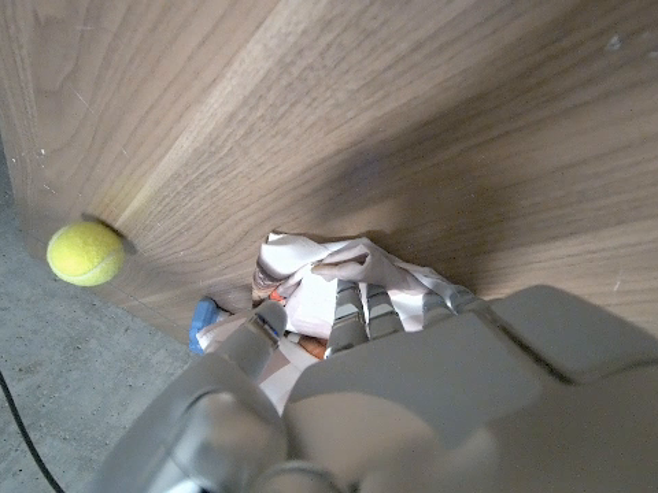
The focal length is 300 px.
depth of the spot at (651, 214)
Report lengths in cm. 11.7 centimetres
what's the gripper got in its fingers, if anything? a crumpled whitish-pink sheet with some printed colors
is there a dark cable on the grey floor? yes, there's a dark cable on the floor at the lower left.
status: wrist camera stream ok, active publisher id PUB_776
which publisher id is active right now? PUB_776
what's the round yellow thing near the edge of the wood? a tennis ball
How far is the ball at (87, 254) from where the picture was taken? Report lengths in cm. 38.1 centimetres
